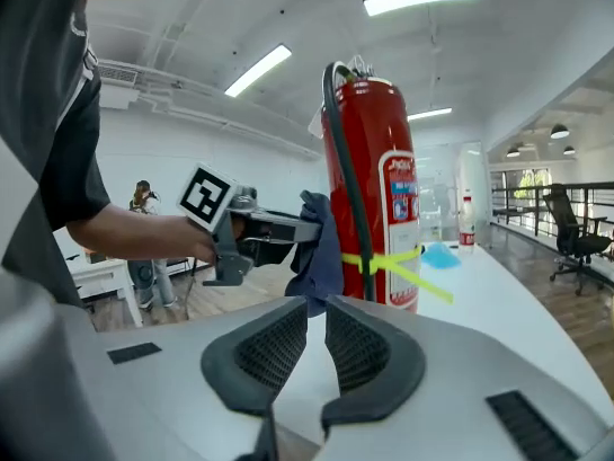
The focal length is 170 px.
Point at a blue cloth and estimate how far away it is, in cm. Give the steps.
Pixel: (316, 264)
Edge pixels: (296, 251), (340, 258)
Size in pixels = √((340 − 296)² + (258 − 251)²) = 45 px
True size ≈ 6.3 cm
Depth = focal length × true size ÷ size in pixels = 170 × 6.3 ÷ 45 = 23.8 cm
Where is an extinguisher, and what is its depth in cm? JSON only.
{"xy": [366, 130], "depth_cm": 18.6}
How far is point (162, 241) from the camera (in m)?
0.18
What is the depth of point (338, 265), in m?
0.22
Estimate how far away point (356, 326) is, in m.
0.08
